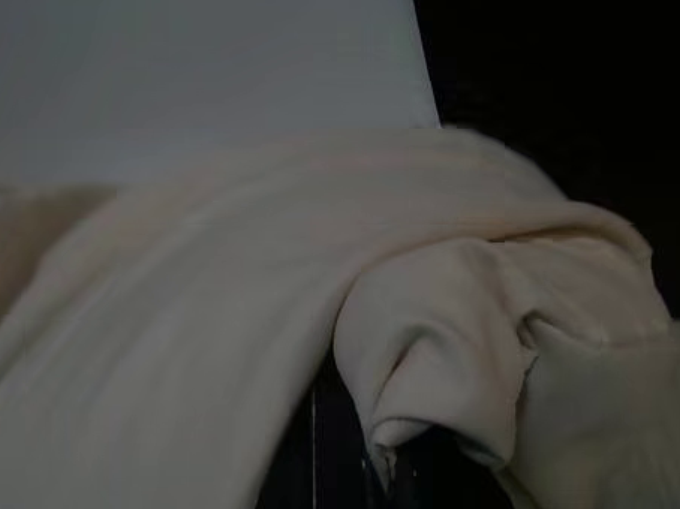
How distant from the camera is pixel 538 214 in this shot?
0.117 metres

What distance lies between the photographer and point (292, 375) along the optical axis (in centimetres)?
8.8

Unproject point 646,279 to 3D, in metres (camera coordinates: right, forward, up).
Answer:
(0.058, 0.116, -0.005)

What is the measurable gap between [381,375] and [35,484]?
7.7 centimetres

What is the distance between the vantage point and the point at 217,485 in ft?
0.272

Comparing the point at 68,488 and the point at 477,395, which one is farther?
the point at 68,488

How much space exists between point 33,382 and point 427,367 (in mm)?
105

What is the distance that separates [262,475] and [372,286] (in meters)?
0.032

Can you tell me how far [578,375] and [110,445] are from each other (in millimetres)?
82

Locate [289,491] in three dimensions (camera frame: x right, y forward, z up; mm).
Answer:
(-6, 71, -29)

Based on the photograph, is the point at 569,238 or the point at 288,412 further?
the point at 569,238

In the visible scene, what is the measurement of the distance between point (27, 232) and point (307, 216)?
107 millimetres

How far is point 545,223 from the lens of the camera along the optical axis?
11.7 cm

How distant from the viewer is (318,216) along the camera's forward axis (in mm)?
147

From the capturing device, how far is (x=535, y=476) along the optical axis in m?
0.095

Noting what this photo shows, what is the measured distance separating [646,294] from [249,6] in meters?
0.344

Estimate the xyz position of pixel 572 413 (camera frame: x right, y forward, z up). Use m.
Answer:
(0.037, 0.096, -0.026)

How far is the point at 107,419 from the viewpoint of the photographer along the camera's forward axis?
0.112m

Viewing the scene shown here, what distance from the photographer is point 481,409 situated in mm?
74

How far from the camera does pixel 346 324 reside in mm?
90

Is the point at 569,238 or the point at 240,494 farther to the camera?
the point at 569,238
